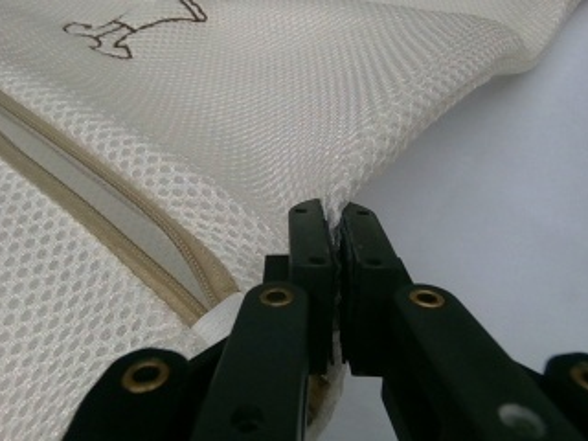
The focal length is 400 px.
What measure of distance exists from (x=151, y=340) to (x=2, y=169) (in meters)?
0.108

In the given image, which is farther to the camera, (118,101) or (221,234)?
(118,101)

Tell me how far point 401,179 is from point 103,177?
0.134 metres

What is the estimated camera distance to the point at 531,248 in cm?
17.9

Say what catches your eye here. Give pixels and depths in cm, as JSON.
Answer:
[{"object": "board", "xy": [548, 184], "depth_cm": 19.7}]

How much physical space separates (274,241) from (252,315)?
0.047 meters

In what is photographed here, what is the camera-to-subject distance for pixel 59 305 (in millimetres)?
122

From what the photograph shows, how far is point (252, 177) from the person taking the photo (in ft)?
0.537

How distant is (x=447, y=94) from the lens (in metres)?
0.144

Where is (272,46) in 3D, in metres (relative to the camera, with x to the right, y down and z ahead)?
(-0.011, -0.095, 0.218)

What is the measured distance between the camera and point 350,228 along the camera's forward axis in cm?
9.2

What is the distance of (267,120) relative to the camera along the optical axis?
0.612 feet

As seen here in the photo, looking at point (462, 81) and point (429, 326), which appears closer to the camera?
point (429, 326)

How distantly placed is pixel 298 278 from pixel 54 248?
10.0 cm

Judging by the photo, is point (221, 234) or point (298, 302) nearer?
point (298, 302)

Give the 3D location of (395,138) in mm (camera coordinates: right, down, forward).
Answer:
(32, -26, 127)

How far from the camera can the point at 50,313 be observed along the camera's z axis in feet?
0.395

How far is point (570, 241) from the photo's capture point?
0.592ft
